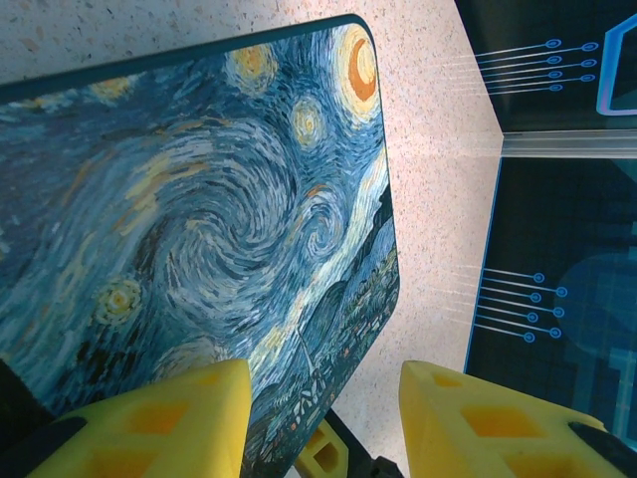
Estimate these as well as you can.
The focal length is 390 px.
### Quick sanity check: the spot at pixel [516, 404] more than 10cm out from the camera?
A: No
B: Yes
A

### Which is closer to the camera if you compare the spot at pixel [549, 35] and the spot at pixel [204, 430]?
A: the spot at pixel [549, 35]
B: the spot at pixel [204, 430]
B

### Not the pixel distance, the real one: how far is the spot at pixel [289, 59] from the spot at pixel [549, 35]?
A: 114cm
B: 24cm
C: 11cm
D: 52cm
D

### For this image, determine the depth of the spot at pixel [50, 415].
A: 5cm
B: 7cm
B

